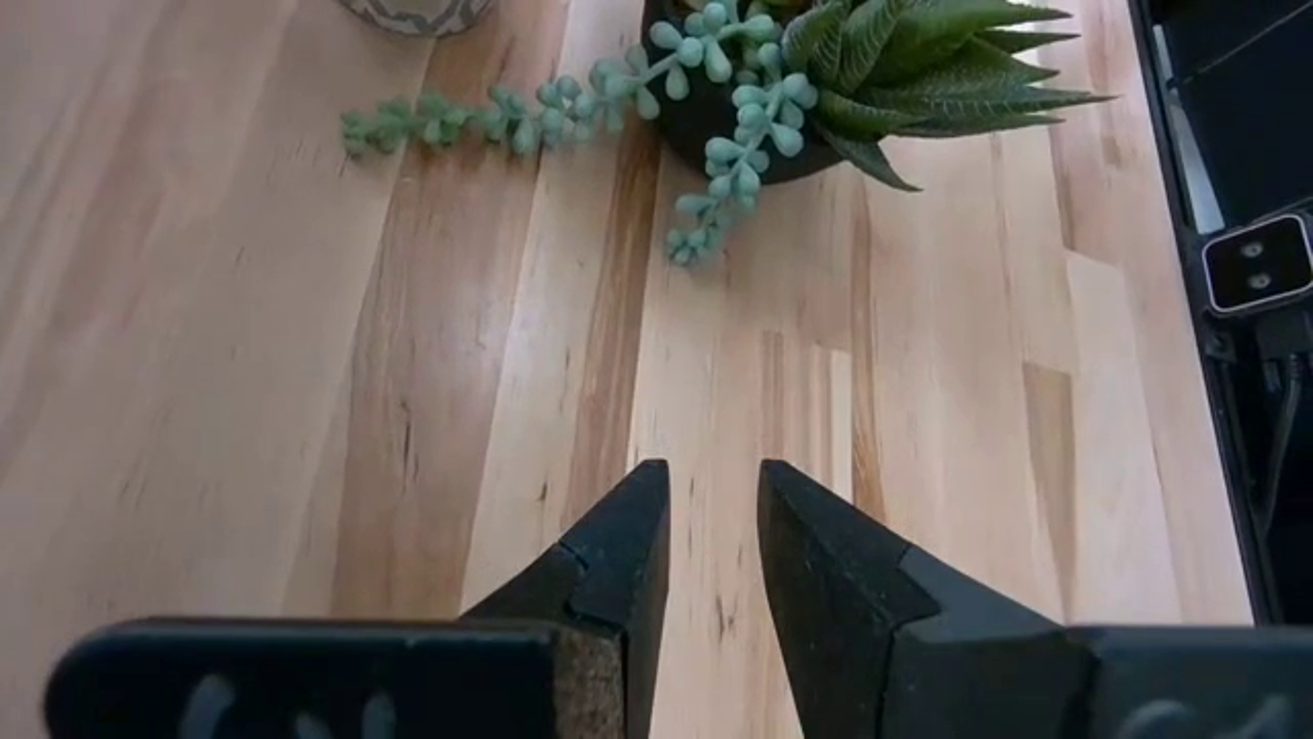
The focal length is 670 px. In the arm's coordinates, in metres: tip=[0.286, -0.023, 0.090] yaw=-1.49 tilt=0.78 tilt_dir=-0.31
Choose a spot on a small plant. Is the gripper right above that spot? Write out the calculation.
Small plant: pixel (864, 70)
Where the gripper would land: (573, 552)
Offset right in the picture ≈ 0.054 m
Offset up in the picture ≈ 0.123 m
Picture right, in the arm's axes = (cos(yaw), sin(yaw)) = (cos(-1.49), sin(-1.49)) = (0.081, -0.997)
Picture up, in the arm's axes = (-sin(yaw), cos(yaw)) = (0.997, 0.081)
Move = offset right * picture right + offset up * picture up = 0.054 * (0.081, -0.997) + 0.123 * (0.997, 0.081) = (0.127, -0.044) m
Goal = tip + move = (0.286, -0.023) + (0.127, -0.044) = (0.413, -0.067) m
Length of the move = sqrt(0.127^2 + (-0.044)^2) = 0.134 m
Lined up (within 0.02 m)? 0.134 >= 0.02, so no
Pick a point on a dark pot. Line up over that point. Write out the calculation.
Dark pot: pixel (700, 120)
Where the gripper would land: (573, 552)
Offset right in the picture ≈ 0.026 m
Offset up in the picture ≈ 0.135 m
Picture right, in the arm's axes = (cos(yaw), sin(yaw)) = (cos(-1.49), sin(-1.49)) = (0.081, -0.997)
Picture up, in the arm's axes = (-sin(yaw), cos(yaw)) = (0.997, 0.081)
Move = offset right * picture right + offset up * picture up = 0.026 * (0.081, -0.997) + 0.135 * (0.997, 0.081) = (0.137, -0.015) m
Goal = tip + move = (0.286, -0.023) + (0.137, -0.015) = (0.423, -0.038) m
Length of the move = sqrt(0.137^2 + (-0.015)^2) = 0.138 m
Already lined up (within 0.02 m)? 0.138 >= 0.02, so no
